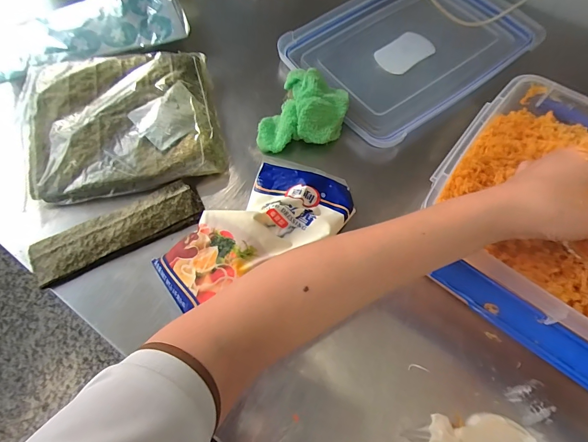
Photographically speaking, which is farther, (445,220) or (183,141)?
(183,141)

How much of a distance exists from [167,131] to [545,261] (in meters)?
0.434

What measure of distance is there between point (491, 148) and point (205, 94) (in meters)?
0.367

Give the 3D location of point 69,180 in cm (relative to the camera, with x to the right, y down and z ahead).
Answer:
(-27.3, -5.0, 41.6)

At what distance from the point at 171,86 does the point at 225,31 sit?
18.0cm

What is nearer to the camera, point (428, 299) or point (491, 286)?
point (491, 286)

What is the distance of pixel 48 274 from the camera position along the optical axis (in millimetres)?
390

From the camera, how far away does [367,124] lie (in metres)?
0.479

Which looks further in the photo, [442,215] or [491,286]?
[491,286]

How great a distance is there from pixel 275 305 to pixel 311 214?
0.181 meters

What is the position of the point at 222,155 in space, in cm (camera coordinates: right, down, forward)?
(-9.3, -8.6, 44.6)

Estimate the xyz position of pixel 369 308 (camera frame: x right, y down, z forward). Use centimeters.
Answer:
(8.3, 9.6, 37.0)

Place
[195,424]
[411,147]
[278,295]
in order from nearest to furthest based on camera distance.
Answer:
[195,424] → [278,295] → [411,147]

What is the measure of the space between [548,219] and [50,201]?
0.520m

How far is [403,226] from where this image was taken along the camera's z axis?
0.246 metres

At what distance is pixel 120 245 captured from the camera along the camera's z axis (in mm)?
397

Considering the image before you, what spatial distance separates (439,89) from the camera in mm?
520

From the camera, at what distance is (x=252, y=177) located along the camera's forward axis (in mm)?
442

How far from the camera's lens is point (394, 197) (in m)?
0.439

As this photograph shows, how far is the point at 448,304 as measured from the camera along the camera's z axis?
36.9cm

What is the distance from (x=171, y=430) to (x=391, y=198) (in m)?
0.350

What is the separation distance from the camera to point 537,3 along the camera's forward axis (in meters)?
0.659

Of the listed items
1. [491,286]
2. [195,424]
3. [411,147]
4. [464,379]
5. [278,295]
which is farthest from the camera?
[411,147]
